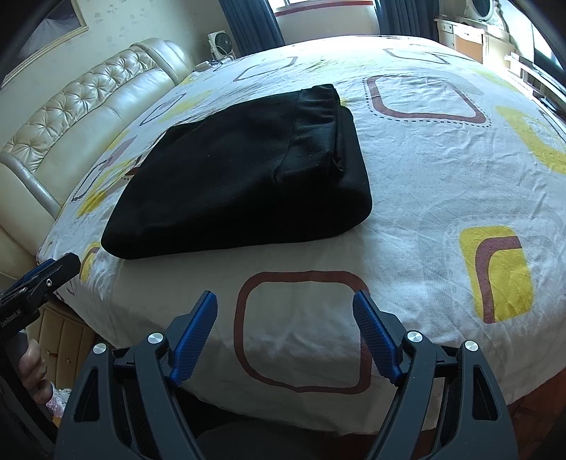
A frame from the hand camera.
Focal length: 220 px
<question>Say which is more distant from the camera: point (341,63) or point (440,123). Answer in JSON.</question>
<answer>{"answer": "point (341,63)"}</answer>
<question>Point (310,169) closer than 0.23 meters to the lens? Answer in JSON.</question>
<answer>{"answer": true}</answer>
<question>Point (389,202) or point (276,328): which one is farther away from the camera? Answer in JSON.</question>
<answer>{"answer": "point (389,202)"}</answer>
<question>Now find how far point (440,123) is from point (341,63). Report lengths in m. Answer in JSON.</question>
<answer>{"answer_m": 0.422}</answer>
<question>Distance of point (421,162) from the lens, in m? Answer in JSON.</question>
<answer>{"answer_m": 0.187}</answer>
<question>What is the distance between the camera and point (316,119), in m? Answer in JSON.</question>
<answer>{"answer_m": 0.181}</answer>
